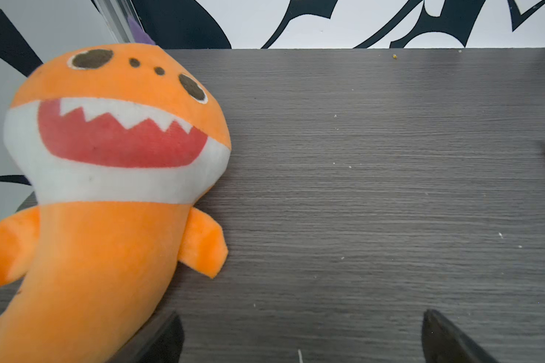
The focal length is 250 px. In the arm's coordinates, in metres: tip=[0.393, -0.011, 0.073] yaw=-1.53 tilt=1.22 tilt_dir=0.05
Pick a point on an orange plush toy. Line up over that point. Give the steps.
Orange plush toy: pixel (108, 158)
Spot straight below the gripper: (299, 361)
Error right in the picture: about -0.099 m
Error up in the picture: about 0.073 m
Picture right, in the arm's axes = (cos(yaw), sin(yaw)) = (cos(-1.53), sin(-1.53)) = (0.041, -0.999)
Picture up, in the arm's axes = (-sin(yaw), cos(yaw)) = (0.999, 0.041)
Move = error right * picture right + error up * picture up = -0.099 * (0.041, -0.999) + 0.073 * (0.999, 0.041) = (0.069, 0.102) m
Goal = tip + move = (0.393, -0.011) + (0.069, 0.102) = (0.462, 0.091) m
Length of the move = sqrt(0.069^2 + 0.102^2) = 0.123 m
Lined up to begin with (within 0.02 m)? 0.123 >= 0.02, so no
